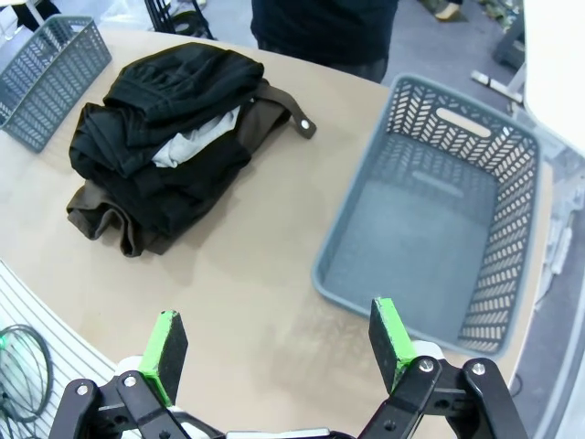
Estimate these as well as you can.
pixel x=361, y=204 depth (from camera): 461 mm
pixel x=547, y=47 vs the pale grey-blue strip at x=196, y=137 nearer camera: the pale grey-blue strip at x=196, y=137
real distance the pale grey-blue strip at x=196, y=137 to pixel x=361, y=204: 240 mm
